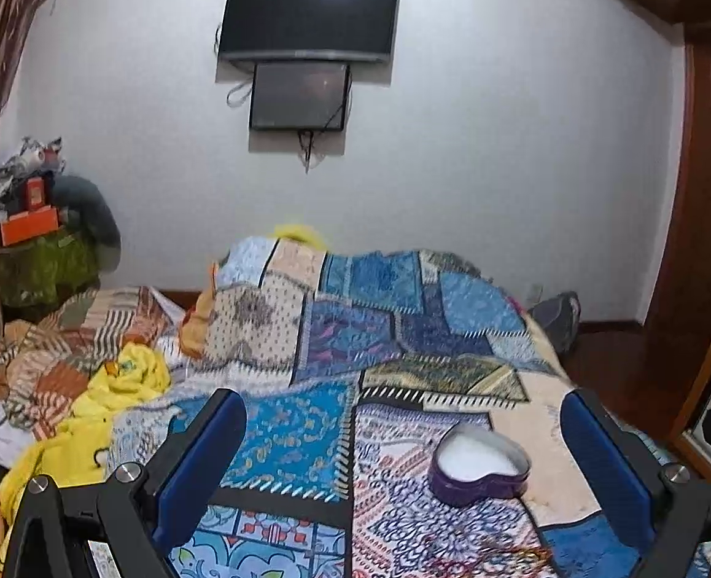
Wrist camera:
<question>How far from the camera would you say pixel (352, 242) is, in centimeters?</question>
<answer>about 168.0 centimeters</answer>
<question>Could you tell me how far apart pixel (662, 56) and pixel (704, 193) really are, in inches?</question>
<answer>about 34.4 inches</answer>
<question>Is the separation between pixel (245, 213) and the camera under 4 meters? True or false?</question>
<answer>true</answer>
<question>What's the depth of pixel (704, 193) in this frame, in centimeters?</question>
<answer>about 130.2 centimeters</answer>
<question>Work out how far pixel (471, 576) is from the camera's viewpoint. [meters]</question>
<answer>about 0.226 meters</answer>
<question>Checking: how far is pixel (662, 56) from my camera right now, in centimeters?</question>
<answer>about 132.5 centimeters</answer>
